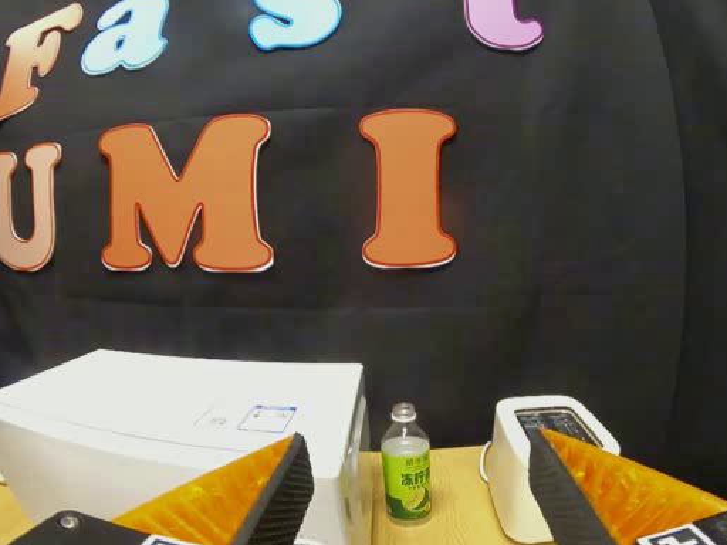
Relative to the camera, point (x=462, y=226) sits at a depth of 78 cm.
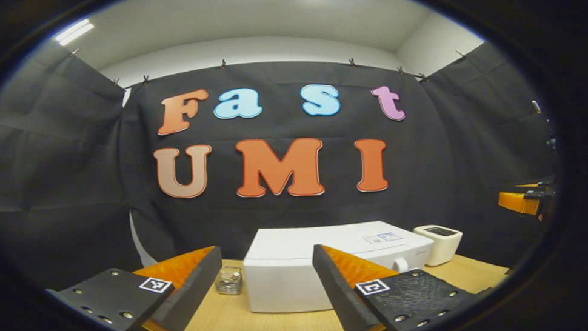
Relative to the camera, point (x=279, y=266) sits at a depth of 34 cm.
